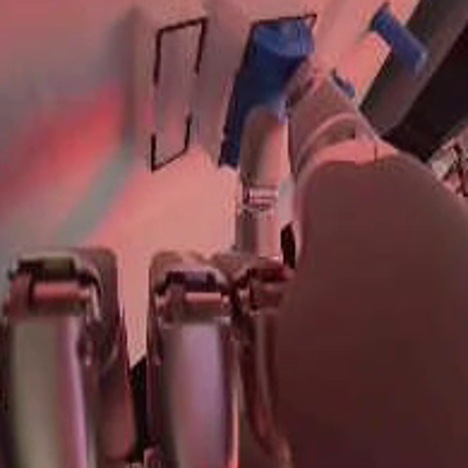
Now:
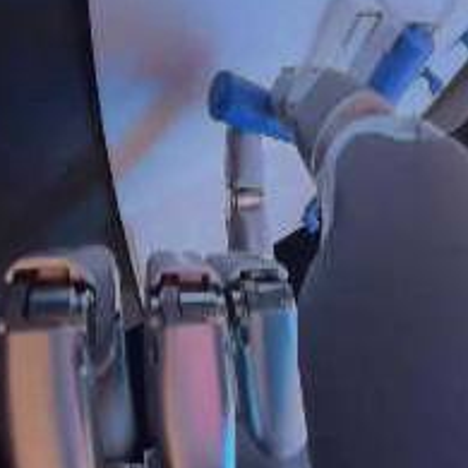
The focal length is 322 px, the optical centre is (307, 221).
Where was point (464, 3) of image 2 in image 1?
out of view
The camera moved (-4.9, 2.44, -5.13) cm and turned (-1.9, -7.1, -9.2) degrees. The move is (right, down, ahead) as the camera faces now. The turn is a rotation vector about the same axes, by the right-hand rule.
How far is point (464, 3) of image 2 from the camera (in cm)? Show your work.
Match in image 1: out of view, so can't triangulate
Estimated depth ≈ 21.7 cm
